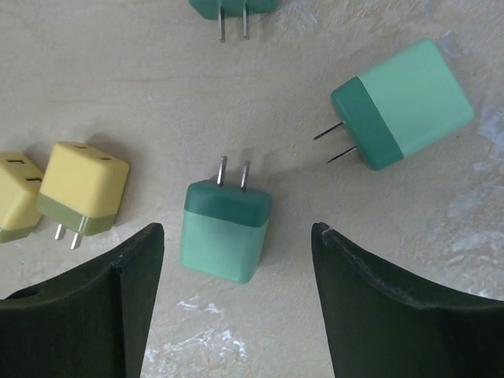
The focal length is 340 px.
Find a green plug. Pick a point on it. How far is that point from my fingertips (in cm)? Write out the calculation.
Where the fingertips would meet: pixel (237, 229), depth ~ 15.0 cm
Green plug: pixel (225, 231), depth ~ 17.1 cm
Ahead = object depth - fingertip depth = 17.1 - 15.0 = 2.1 cm
Right of the fingertips ~ -0.6 cm
Down from the fingertips ~ 0.3 cm
Total distance = sqrt(ahead**2 + right**2 + down**2) = sqrt(2.1**2 + (-0.6)**2 + 0.3**2) = 2.2 cm
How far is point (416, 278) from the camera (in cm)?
8.8
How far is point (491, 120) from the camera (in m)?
0.157
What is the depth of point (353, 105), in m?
0.147
